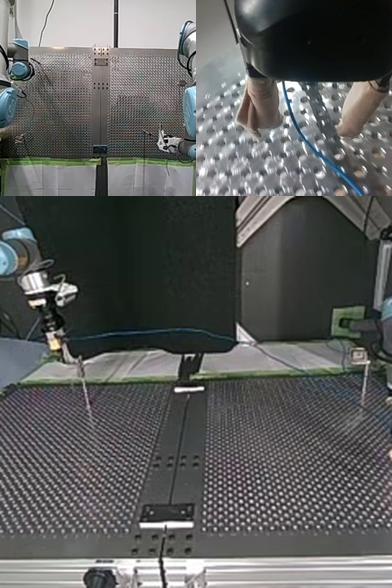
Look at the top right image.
Depth-wise, the point at x=237, y=180 exceeds the point at x=273, y=119 by 4.6 centimeters.
The distance from the camera to the point at x=262, y=161 is 19.3 centimeters.
The depth of the point at x=211, y=122 is 22.9 centimeters.
The camera is separated from the point at x=229, y=154 by 20.2 centimeters.
